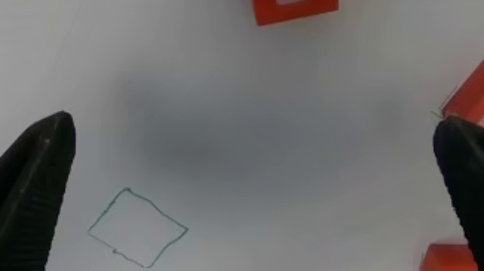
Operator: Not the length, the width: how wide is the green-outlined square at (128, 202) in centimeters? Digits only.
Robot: 3.8
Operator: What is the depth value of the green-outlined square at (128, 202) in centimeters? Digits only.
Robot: 23.1
